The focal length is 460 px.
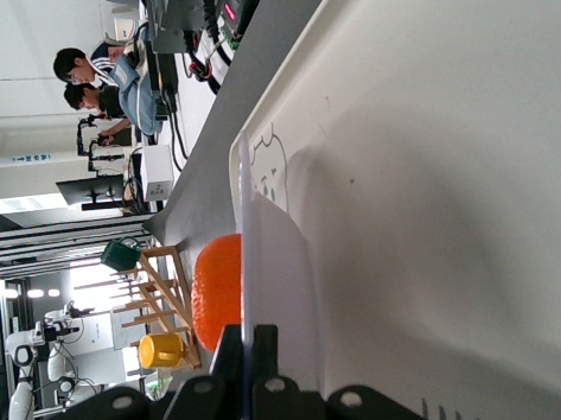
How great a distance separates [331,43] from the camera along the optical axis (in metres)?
0.235

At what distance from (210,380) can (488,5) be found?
137 mm

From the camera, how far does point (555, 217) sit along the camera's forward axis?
0.128 meters

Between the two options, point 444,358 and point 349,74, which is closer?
point 444,358

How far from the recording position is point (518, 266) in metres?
0.141

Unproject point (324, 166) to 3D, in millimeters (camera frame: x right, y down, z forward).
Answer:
(25, -25, 261)

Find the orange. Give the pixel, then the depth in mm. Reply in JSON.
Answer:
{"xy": [218, 290], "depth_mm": 209}

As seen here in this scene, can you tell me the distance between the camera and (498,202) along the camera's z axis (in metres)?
0.146

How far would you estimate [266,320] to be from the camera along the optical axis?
166 mm

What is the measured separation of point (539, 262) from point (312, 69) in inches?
6.59

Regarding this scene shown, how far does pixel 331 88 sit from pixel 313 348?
0.442ft

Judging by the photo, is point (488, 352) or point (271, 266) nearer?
point (488, 352)

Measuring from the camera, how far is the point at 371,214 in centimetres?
21.7

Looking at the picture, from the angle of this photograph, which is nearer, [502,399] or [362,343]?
[502,399]

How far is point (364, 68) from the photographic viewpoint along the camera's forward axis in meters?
0.209

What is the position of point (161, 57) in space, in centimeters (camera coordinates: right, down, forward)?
(-22.7, -29.2, 86.5)

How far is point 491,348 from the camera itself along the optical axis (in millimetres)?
156

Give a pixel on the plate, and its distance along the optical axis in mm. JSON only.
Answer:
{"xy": [286, 267], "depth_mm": 183}

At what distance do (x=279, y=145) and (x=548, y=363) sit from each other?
0.743 ft
